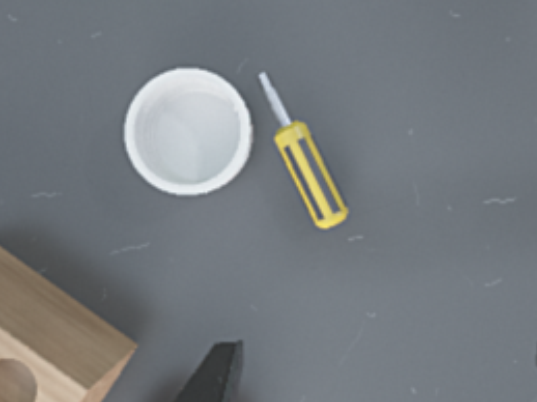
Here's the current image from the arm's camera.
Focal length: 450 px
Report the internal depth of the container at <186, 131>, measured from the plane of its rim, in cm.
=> 2.3
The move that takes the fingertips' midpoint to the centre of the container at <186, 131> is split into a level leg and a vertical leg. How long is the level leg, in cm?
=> 10.3
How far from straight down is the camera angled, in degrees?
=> 7
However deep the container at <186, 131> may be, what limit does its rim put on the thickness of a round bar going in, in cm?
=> 5.5
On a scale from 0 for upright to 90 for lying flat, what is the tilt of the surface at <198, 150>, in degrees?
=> 90
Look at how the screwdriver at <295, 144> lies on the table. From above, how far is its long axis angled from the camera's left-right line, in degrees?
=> 64
